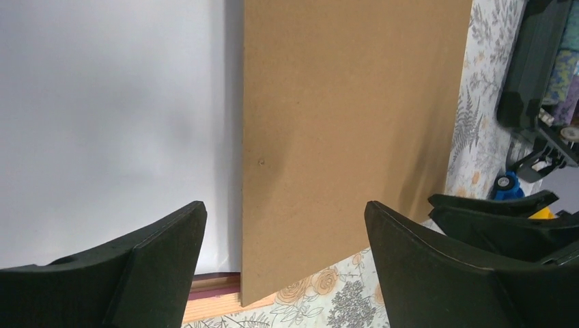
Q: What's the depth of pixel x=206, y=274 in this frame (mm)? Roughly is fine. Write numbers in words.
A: one hundred ninety-nine millimetres
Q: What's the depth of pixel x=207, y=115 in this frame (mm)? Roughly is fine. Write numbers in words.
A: one hundred eighty-four millimetres
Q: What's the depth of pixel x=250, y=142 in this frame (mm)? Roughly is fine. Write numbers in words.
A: one hundred seventy-nine millimetres
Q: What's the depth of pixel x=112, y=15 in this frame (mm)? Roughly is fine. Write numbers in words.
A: one hundred forty-seven millimetres
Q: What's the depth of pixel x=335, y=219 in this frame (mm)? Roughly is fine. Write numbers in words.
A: two hundred forty-five millimetres
